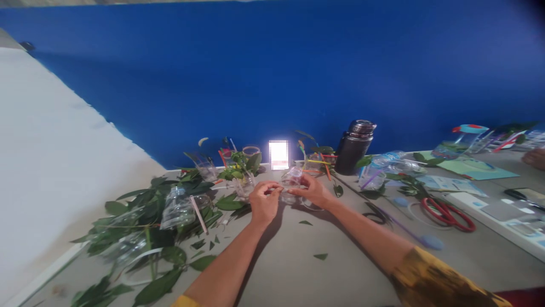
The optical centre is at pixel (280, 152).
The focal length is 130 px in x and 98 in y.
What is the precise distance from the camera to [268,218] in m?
0.301

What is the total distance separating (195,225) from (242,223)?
0.123 metres

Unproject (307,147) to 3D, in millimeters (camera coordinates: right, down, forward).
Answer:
(99, -25, 489)

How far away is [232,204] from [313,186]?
26.4 centimetres

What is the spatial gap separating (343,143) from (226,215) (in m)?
0.466

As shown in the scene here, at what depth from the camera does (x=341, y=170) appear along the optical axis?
1.762 ft

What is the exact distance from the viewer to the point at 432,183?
0.475m

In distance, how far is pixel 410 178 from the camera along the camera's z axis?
0.481 meters

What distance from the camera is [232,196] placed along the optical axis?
448 mm

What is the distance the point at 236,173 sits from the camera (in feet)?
1.125

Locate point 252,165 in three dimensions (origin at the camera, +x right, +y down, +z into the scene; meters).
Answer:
(-0.080, 0.050, 0.396)

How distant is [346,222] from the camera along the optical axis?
299 mm

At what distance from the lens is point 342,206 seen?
31.1cm

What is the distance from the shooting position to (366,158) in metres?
0.430

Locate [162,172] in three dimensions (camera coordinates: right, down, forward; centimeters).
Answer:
(-50.0, 11.2, 57.2)

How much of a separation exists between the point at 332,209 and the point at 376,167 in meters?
0.385

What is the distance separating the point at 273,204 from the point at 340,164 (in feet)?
1.118

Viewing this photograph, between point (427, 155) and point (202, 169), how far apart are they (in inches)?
38.70
